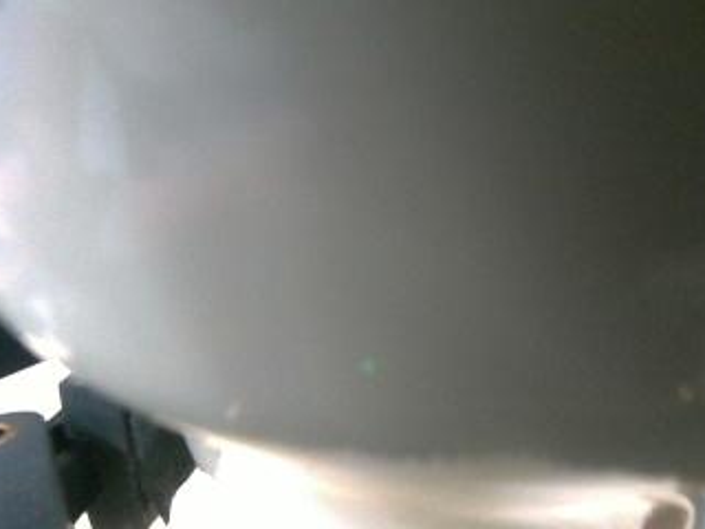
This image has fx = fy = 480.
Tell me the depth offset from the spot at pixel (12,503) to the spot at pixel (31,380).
about 0.307 m

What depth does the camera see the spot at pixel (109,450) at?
about 0.068 m

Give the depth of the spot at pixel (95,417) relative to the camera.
about 0.067 m

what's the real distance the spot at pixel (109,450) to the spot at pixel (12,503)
about 0.014 m

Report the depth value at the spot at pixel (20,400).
about 0.344 m

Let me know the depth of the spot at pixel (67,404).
about 0.068 m

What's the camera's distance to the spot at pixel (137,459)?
about 0.070 m

